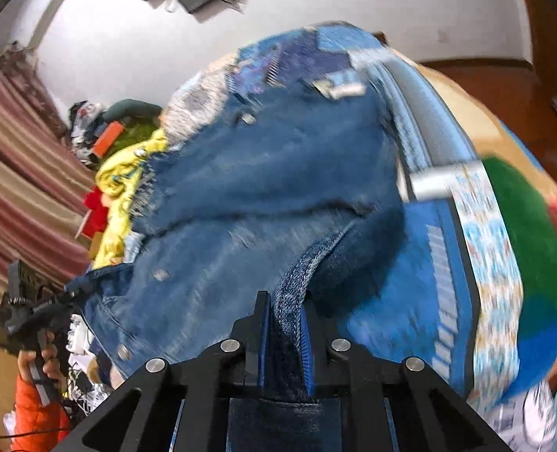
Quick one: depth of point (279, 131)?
34.5 centimetres.
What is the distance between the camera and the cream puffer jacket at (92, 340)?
Not found.
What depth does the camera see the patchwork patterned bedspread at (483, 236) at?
13.6 centimetres.
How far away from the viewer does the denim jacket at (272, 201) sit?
24.6 centimetres.
